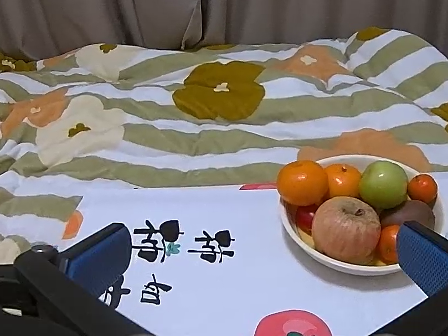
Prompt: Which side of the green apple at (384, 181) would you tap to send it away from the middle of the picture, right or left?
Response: left

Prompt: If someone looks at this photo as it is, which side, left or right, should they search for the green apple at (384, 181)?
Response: right

